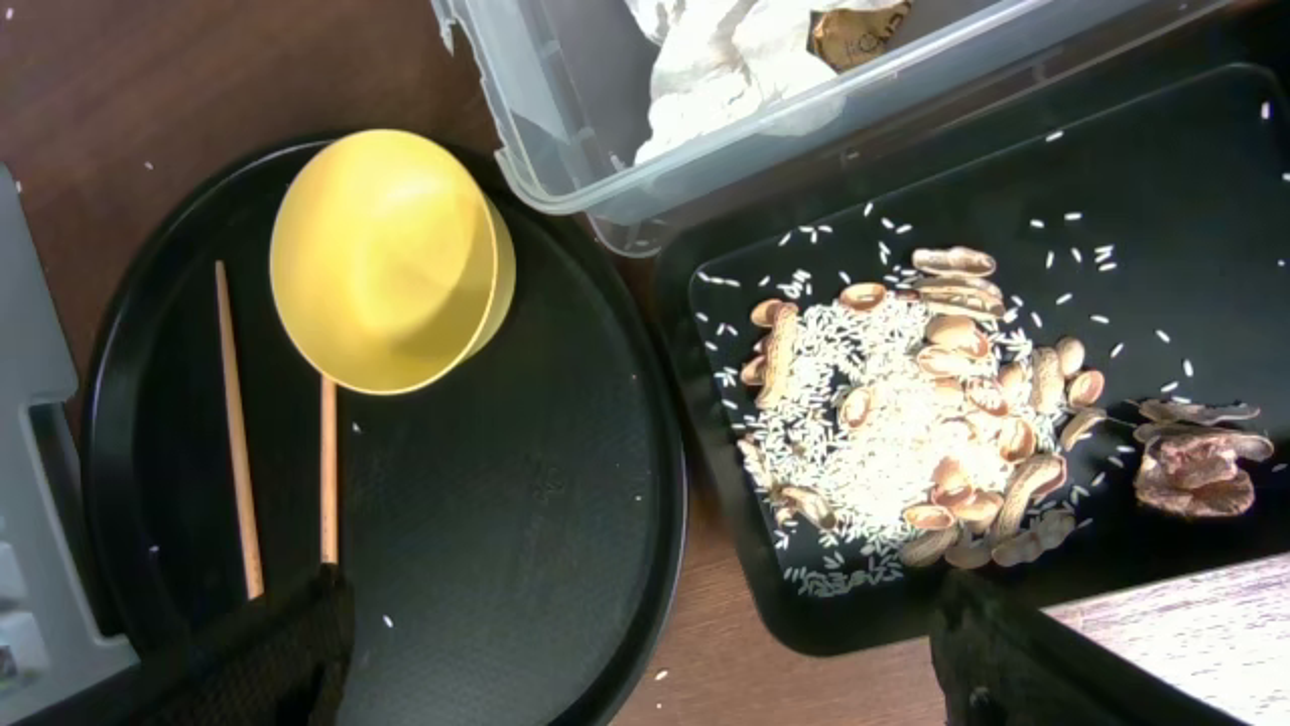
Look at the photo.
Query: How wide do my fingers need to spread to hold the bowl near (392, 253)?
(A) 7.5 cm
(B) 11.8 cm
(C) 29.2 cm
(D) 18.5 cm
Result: B
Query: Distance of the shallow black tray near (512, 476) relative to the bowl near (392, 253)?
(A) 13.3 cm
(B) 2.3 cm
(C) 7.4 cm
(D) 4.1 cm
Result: A
